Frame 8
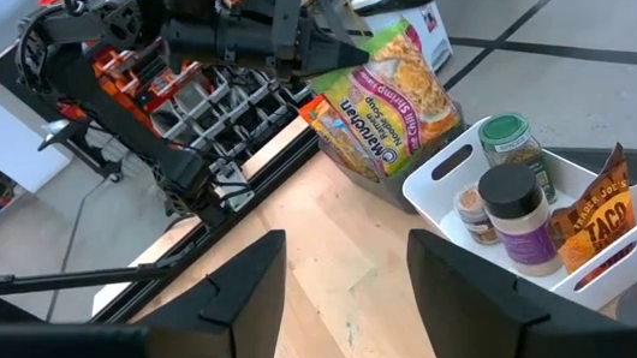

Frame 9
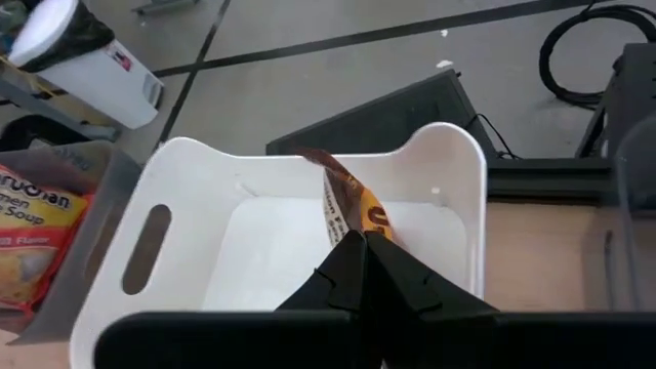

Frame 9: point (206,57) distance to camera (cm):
200.8
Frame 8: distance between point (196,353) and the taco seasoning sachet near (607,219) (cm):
33.0
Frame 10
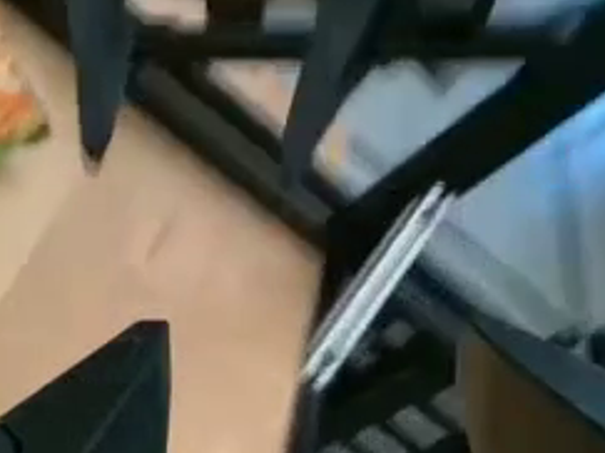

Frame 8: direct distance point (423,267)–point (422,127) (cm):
38.1
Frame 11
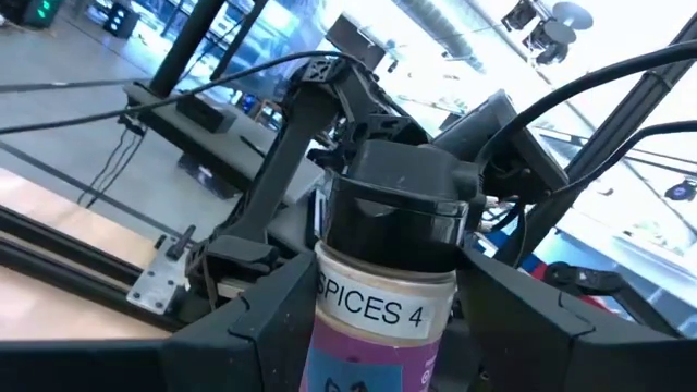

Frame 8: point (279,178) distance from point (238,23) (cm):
39.6
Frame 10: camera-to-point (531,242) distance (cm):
303.3
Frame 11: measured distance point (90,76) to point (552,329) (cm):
424.9
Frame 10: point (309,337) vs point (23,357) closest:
point (23,357)
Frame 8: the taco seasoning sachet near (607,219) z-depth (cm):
28.7
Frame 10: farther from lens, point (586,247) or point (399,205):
point (586,247)
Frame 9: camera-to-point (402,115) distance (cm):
68.5
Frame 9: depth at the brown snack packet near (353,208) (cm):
10.7
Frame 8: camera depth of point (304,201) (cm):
67.2
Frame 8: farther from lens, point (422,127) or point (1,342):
point (422,127)
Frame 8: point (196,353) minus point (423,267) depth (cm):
-5.0
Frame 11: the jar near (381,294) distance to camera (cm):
9.4
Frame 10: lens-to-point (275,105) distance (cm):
65.0
